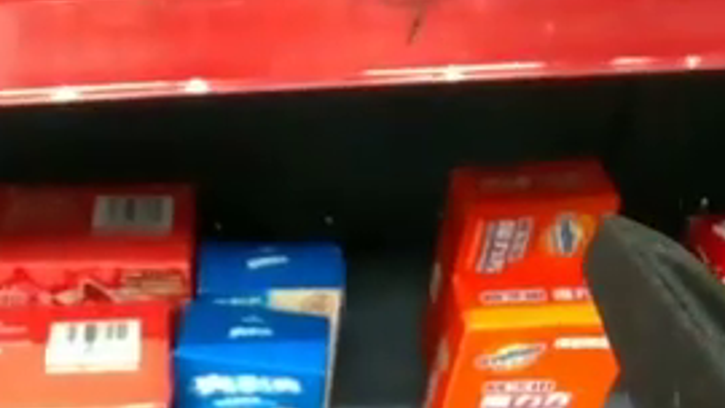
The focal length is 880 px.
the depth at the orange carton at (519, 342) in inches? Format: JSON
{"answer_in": 20.4}
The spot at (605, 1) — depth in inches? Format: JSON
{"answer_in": 12.7}
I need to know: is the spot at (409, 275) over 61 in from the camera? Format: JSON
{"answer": false}
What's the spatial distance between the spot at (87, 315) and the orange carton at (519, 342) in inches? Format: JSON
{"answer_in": 9.9}
